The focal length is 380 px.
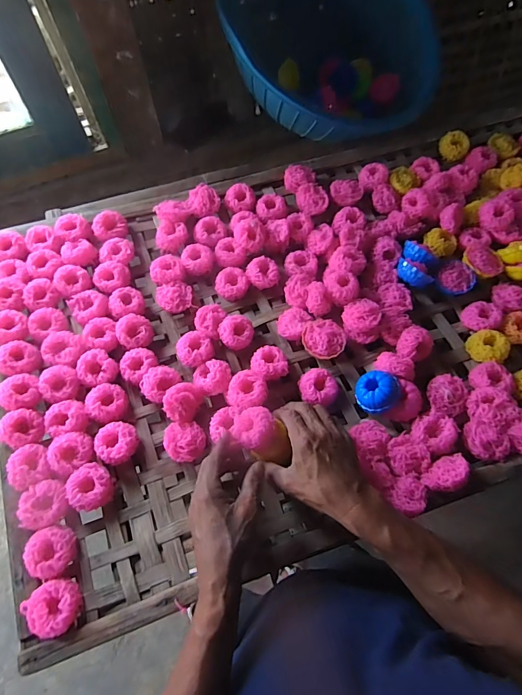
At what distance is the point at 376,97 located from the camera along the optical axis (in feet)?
2.57

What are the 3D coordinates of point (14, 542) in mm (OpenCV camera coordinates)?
(-287, 228, 447)

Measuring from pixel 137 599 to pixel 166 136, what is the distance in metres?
0.88

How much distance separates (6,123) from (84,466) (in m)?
0.67

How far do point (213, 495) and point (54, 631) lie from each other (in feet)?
0.73

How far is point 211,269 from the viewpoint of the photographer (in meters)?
0.62

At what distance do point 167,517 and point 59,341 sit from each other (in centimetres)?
28.7

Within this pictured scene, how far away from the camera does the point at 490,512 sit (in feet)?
4.06

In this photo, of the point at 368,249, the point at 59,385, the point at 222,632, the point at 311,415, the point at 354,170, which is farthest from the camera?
the point at 354,170

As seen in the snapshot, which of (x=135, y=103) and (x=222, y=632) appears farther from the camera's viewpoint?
(x=135, y=103)

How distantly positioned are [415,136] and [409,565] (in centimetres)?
74.7

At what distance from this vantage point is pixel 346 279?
1.895 ft

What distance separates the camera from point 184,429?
0.51 metres

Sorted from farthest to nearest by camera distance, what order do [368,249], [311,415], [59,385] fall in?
1. [368,249]
2. [59,385]
3. [311,415]

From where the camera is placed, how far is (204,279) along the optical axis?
0.62 metres

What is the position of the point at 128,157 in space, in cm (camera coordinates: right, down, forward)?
(-29.2, -41.9, 84.2)

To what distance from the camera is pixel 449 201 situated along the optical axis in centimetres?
65.0

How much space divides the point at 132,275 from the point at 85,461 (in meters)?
0.29

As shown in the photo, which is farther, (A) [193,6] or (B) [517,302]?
(A) [193,6]

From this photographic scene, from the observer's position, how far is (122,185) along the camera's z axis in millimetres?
876

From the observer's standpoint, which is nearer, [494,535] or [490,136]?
[490,136]

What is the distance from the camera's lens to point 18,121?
0.72 meters

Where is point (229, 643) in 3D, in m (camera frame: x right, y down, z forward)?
(-0.030, 0.287, 0.372)
